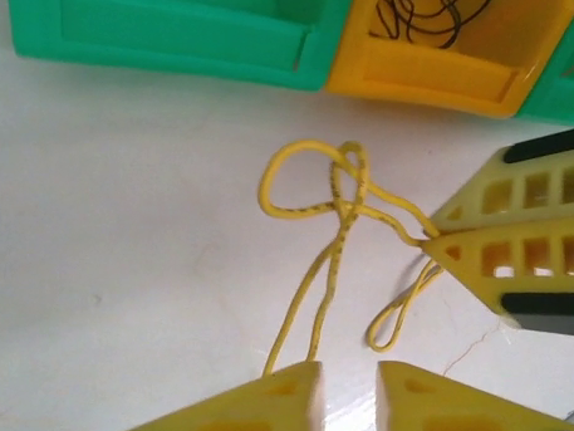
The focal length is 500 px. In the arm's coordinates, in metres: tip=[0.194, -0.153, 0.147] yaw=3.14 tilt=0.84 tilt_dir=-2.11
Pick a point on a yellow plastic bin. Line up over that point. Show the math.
Yellow plastic bin: at (486, 74)
Going straight down, the gripper lands at: (194, 354)
Gap right in the image ≈ 0.130 m
Gap up in the image ≈ 0.137 m
Image right, in the arm's axes = (cos(yaw), sin(yaw)) = (cos(3.14), sin(3.14)) = (-1.000, 0.002)
Image up, in the arm's axes = (-sin(yaw), cos(yaw)) = (-0.002, -1.000)
Move = gap right × image right + gap up × image up = 0.130 × (-1.000, 0.002) + 0.137 × (-0.002, -1.000) = (-0.130, -0.137) m
New position = tip + move = (0.194, -0.153) + (-0.130, -0.137) = (0.064, -0.290) m
Distance to move = √((-0.130)² + (-0.137)²) = 0.189 m
Lined up before the move (within 0.02 m)? 0.189 ≥ 0.02, so no
